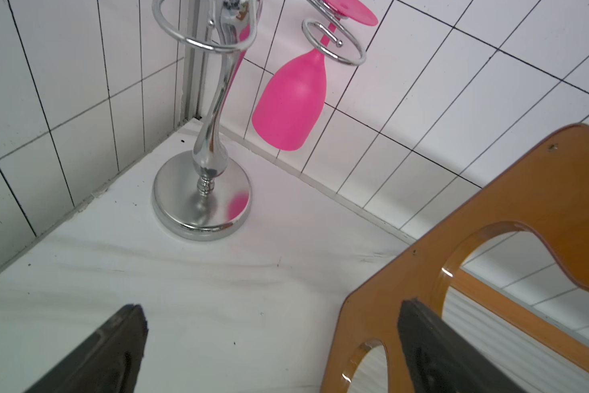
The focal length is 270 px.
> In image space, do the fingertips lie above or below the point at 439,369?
Above.
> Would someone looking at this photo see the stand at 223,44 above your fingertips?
Yes.
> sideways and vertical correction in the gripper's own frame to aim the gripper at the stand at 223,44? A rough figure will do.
Left by 0.04 m; up by 0.06 m.
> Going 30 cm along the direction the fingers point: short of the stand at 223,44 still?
No.
